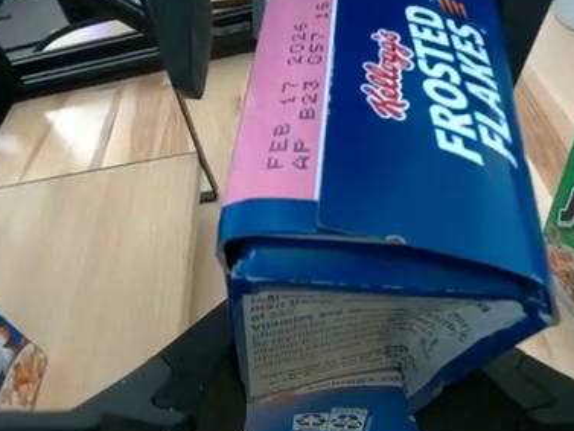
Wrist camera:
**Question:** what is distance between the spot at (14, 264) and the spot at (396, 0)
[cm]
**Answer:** 33.4 cm

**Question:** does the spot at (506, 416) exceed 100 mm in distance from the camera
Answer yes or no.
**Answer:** no

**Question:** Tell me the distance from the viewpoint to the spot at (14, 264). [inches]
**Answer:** 13.2 in

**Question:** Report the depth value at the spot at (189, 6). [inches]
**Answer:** 3.6 in

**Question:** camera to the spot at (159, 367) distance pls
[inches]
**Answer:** 2.7 in

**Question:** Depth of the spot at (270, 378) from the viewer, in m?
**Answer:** 0.079 m

